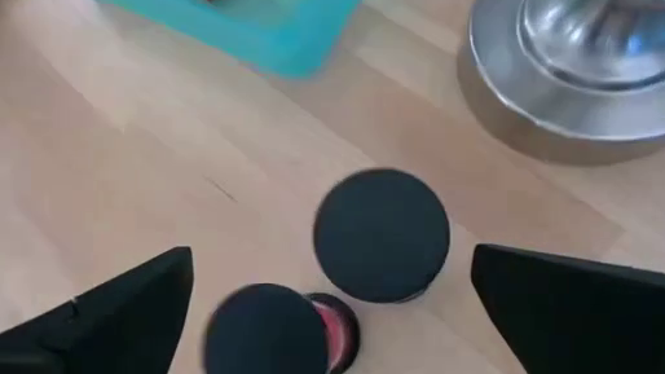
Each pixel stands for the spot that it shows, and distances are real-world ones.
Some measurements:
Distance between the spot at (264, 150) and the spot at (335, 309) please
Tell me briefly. Straight line: 11.1 centimeters.
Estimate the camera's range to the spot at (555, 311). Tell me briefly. Roughly 8.1 centimeters from the viewpoint.
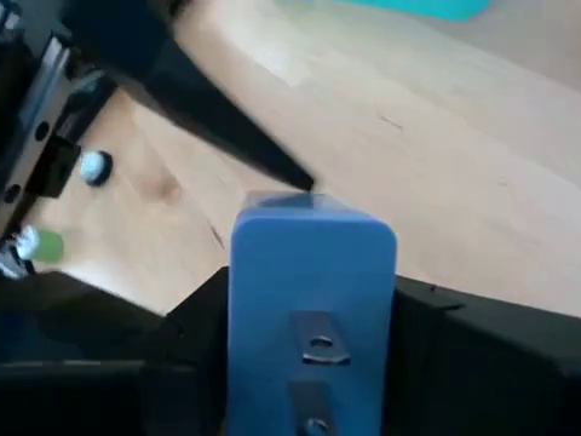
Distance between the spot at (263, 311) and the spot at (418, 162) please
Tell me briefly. Straight line: 24.0 centimeters.
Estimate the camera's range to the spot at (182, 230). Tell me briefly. Roughly 37.5 centimeters from the viewpoint.
